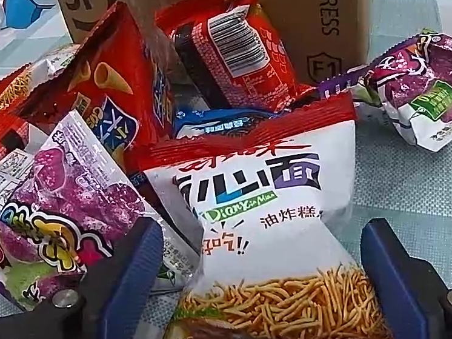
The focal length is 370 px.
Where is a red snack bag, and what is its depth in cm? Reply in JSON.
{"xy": [231, 50], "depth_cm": 16.2}
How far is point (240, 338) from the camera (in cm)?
9.0
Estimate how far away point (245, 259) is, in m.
0.093
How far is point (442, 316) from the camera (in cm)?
6.6
